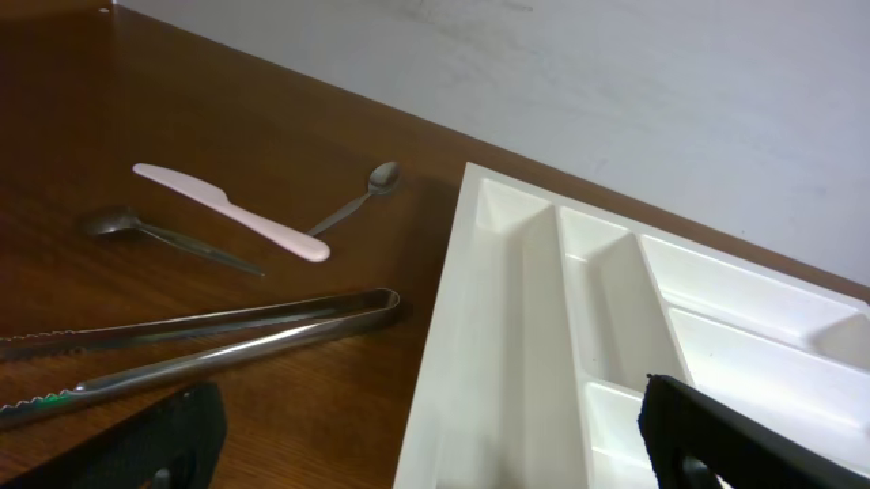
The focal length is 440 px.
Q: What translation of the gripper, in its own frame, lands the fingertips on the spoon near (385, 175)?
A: 5.4cm left, 6.6cm down and 37.6cm forward
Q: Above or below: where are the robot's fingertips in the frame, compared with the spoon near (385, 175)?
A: below
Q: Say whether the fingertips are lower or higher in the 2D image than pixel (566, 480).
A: higher
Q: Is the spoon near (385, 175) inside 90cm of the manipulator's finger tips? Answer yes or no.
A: yes
